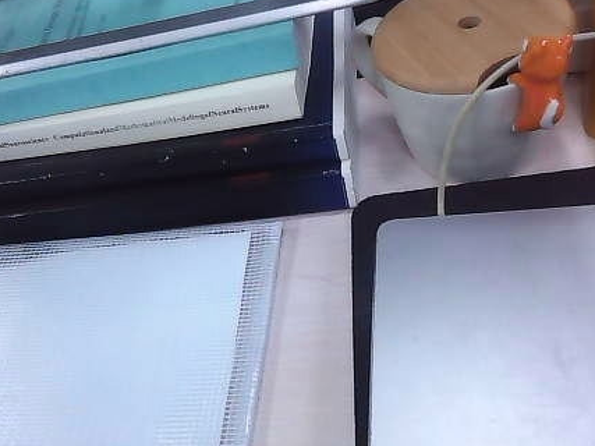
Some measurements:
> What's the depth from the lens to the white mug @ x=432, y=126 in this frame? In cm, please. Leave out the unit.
34.2
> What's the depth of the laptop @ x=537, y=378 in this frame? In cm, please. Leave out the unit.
25.8
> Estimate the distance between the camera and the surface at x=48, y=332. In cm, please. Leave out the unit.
36.5
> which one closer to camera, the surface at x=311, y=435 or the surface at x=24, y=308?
surface at x=311, y=435
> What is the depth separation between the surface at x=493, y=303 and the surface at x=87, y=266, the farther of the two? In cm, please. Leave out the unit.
11.1
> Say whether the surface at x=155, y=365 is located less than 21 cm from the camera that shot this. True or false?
False
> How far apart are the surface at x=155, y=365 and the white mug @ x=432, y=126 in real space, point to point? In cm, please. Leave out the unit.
19.5
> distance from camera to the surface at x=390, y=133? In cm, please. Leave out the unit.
42.3
